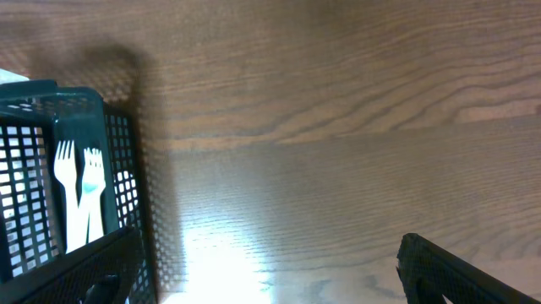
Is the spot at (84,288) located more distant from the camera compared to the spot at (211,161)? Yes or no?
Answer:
no
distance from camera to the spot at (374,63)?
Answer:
33.7 cm
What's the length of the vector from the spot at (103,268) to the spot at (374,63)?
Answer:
34.5 cm
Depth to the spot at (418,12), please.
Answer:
33.2 cm
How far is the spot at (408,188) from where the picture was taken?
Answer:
34.5 cm
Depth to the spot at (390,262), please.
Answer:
35.0 cm
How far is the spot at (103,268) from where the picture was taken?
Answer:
7.6 cm
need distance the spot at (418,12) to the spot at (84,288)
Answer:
40.5 cm
